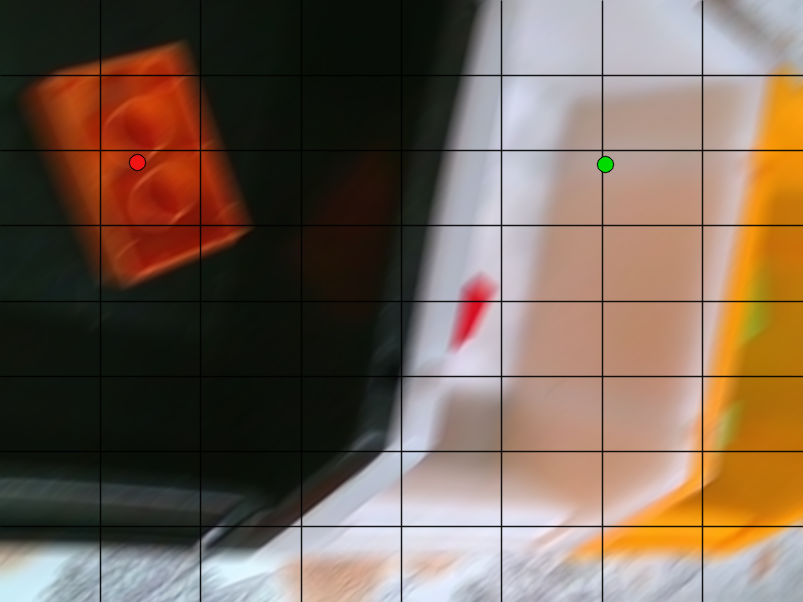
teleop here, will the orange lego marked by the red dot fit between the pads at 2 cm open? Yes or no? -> no
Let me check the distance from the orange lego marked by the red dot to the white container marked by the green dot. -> 16.6 cm
